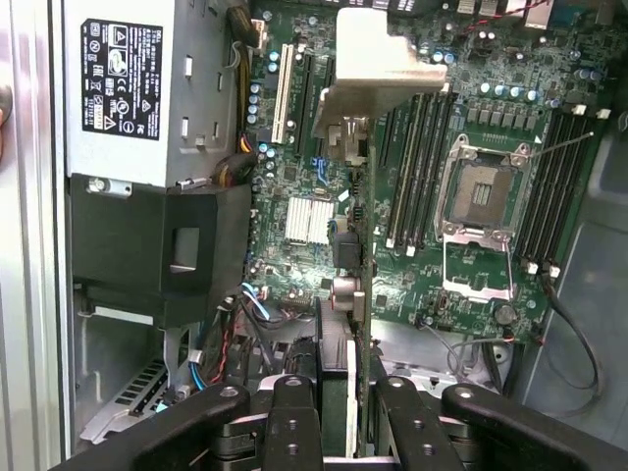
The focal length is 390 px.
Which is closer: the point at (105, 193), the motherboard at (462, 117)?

the point at (105, 193)

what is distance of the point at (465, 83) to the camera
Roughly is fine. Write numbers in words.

thirty-four centimetres

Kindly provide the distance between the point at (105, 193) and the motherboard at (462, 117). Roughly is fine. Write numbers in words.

thirty centimetres

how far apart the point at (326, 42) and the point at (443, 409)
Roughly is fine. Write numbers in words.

thirty-three centimetres

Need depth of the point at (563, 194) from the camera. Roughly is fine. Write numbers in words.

thirty-five centimetres

